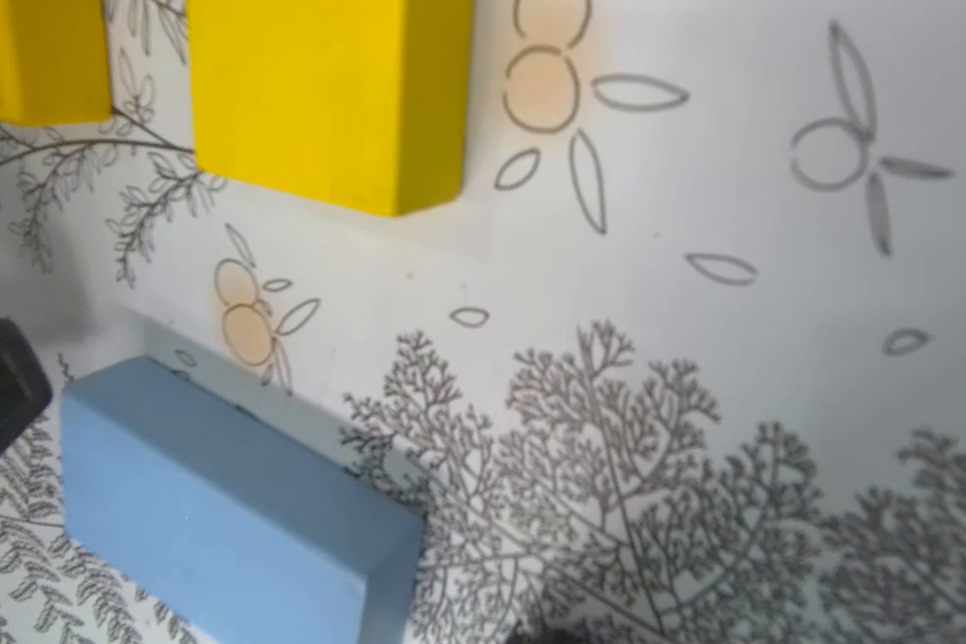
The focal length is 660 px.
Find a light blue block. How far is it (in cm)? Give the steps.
Pixel: (220, 514)
Endpoints: (176, 610), (285, 436)
Apparent size = √((285 - 176)² + (610 - 436)²) = 205 px
Physical size ≈ 3.1 cm
Distance = focal length × physical size / apparent size = 660 × 3.1 / 205 = 10.0 cm
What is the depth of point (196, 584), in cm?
10.3
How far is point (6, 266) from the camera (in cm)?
12.8
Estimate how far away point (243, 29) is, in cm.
7.3
